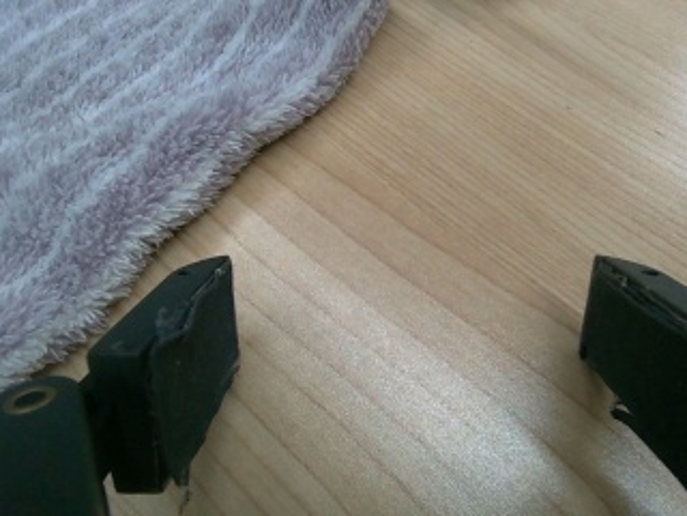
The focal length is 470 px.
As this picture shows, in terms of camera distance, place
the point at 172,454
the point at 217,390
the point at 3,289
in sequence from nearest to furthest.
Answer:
the point at 172,454 < the point at 217,390 < the point at 3,289

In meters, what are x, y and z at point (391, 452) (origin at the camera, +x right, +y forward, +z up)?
(0.010, 0.094, -0.039)

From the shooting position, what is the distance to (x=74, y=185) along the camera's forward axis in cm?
11.7

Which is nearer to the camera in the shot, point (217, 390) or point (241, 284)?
point (217, 390)

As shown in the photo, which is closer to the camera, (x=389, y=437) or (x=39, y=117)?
(x=389, y=437)

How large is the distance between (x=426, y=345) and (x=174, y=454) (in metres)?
0.057

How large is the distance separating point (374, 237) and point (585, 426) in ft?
0.208

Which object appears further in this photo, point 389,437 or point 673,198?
point 673,198

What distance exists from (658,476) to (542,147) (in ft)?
0.281

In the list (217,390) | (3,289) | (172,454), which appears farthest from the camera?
(3,289)

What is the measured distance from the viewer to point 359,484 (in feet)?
0.301

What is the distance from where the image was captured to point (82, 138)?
0.404 feet

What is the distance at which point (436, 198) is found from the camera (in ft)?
0.404

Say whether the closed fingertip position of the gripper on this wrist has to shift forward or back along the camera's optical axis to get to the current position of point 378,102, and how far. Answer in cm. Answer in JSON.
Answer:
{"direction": "forward", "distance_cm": 2.9}

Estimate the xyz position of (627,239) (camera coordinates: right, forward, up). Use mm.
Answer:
(72, 114, 5)

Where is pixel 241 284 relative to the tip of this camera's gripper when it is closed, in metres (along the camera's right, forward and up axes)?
(-0.039, 0.002, 0.000)

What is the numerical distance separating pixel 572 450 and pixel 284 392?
61 mm

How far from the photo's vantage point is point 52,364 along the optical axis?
10.7cm

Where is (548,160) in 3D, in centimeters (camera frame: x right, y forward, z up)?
(5.8, 12.7, 2.7)

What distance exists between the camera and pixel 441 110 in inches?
5.43

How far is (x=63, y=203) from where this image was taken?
4.56 inches

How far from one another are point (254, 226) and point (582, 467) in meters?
0.092

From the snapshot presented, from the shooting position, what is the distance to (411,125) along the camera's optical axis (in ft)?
0.446

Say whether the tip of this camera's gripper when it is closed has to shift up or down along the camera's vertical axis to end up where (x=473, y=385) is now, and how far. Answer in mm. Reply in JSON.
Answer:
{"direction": "down", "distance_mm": 21}

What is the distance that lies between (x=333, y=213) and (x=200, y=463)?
0.213 feet

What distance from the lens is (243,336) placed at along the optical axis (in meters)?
0.108

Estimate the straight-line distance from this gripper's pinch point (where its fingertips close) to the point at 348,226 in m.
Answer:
0.021
